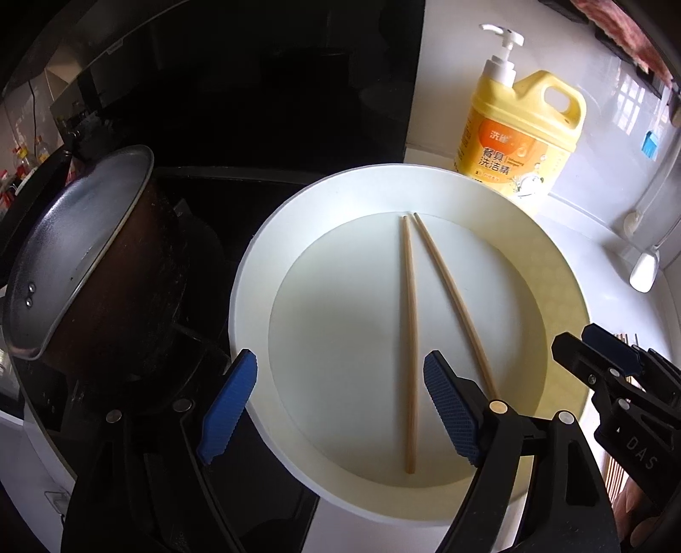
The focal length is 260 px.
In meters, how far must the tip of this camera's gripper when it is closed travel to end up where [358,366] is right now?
0.063

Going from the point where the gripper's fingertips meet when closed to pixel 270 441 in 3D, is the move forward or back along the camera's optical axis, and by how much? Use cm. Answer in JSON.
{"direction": "back", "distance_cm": 2.1}

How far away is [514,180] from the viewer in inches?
9.38

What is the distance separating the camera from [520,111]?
0.170 m

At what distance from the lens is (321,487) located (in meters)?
0.098

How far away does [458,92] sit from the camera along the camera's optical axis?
244 mm

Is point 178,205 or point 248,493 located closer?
point 248,493

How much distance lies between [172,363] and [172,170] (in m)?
0.368

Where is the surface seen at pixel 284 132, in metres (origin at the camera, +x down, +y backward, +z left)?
(-0.189, -0.279, 0.069)

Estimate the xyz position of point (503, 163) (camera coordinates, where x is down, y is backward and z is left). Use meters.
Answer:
(-0.135, -0.226, -0.180)

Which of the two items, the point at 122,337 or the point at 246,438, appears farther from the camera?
the point at 246,438

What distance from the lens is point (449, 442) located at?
15.4 cm

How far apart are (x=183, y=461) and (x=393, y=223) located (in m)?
0.257

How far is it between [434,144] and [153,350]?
0.406 m

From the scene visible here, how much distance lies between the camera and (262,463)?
6.37 inches

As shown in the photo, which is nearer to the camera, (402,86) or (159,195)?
(159,195)

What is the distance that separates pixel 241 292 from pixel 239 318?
1.8 centimetres

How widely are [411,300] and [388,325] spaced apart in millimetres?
30

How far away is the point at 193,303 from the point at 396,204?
217 mm

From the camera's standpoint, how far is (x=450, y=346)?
0.637 feet

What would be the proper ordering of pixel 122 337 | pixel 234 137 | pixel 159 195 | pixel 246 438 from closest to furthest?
pixel 122 337 < pixel 159 195 < pixel 246 438 < pixel 234 137

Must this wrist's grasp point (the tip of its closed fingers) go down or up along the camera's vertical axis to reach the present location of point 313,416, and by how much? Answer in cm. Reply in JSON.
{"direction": "down", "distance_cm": 5.8}

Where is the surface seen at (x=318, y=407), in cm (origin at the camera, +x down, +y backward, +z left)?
(8.7, -17.0, 1.6)

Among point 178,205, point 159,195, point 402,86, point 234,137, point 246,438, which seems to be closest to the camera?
point 159,195

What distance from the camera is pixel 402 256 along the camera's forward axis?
0.239m

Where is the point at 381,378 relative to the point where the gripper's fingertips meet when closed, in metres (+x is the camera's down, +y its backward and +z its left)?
(0.034, -0.052, -0.030)

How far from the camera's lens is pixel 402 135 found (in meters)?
0.252
